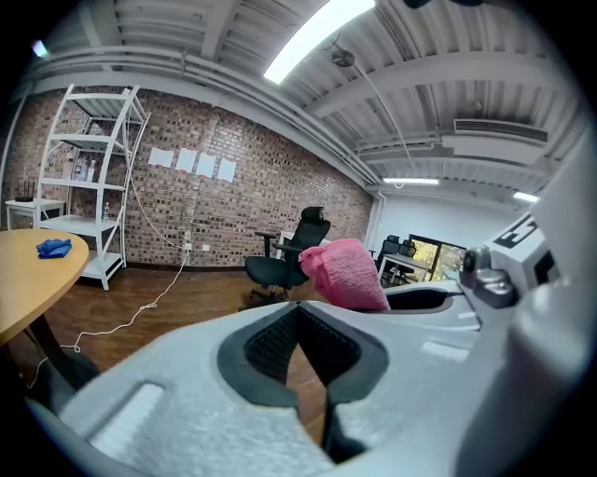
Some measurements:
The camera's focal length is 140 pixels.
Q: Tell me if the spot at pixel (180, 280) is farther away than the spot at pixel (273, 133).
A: no
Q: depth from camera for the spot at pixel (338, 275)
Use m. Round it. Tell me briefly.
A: About 0.1 m.
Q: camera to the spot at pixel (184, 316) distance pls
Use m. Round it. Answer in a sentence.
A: It's about 1.0 m away.
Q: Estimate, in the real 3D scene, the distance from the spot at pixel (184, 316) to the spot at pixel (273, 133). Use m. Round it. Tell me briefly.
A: ~2.7 m
